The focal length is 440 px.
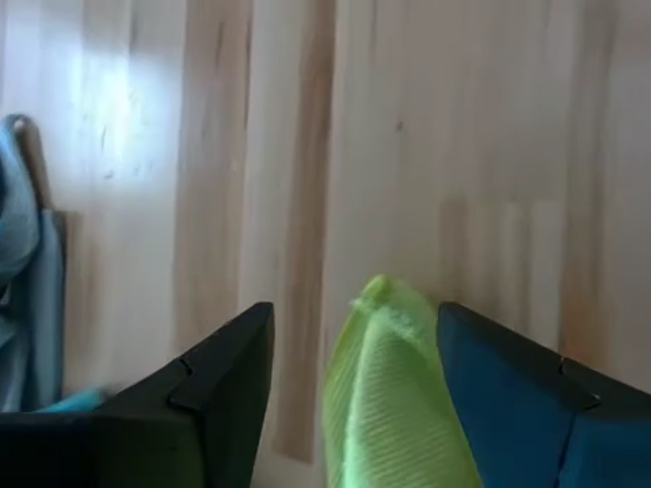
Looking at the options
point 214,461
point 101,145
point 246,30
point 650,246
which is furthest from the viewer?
point 101,145

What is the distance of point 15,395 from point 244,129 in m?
0.208

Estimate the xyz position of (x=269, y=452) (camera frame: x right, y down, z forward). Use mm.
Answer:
(-25, 92, 193)

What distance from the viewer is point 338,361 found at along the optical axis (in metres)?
0.171

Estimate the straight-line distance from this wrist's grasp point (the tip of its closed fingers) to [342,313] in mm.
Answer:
69

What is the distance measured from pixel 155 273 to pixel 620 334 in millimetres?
203

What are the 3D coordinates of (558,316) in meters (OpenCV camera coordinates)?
(0.075, 0.023, 0.142)

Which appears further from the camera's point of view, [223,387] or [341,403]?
[341,403]

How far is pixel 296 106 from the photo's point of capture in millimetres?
190

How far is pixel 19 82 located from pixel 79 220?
0.119 m

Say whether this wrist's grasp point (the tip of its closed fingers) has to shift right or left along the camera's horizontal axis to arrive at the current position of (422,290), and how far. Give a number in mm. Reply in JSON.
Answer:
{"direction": "right", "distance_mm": 27}

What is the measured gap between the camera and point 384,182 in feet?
0.560

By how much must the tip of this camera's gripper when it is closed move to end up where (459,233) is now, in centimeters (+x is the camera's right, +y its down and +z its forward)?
(3.8, -2.4, 4.8)

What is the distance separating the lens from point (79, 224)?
10.22 inches

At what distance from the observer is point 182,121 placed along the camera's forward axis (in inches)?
8.75

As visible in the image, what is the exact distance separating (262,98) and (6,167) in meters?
0.205

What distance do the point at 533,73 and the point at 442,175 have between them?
44mm

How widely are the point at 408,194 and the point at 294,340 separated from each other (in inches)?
3.08

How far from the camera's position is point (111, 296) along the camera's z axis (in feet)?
0.801

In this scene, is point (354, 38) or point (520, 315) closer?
point (520, 315)

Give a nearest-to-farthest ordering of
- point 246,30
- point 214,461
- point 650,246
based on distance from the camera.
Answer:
1. point 214,461
2. point 650,246
3. point 246,30

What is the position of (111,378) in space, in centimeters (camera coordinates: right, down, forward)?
(-12.0, 7.6, 24.3)

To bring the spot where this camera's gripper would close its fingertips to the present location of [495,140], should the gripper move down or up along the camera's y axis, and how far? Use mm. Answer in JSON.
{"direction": "up", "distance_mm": 56}

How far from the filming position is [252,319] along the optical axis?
0.307ft

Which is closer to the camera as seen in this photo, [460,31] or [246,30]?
[460,31]

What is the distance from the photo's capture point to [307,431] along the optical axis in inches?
7.25

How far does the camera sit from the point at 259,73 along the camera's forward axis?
200mm
